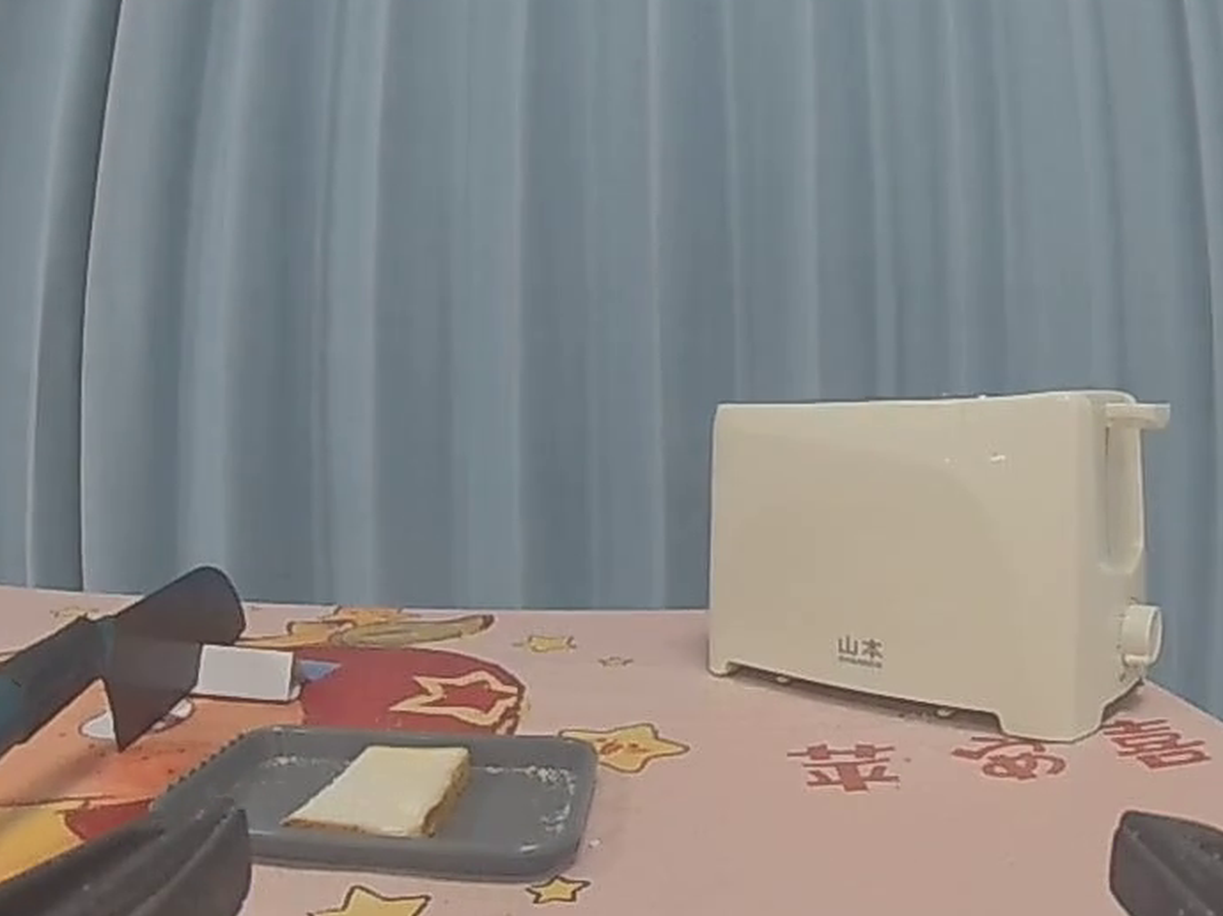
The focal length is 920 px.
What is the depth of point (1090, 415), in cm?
40.5
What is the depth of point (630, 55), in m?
1.23
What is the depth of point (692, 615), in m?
0.68
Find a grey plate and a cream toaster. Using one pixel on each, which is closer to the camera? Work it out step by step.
Grey plate: at (256, 782), depth: about 34.1 cm
Cream toaster: at (954, 555), depth: about 42.4 cm
Compare the depths: 34.1 < 42.4
Answer: grey plate
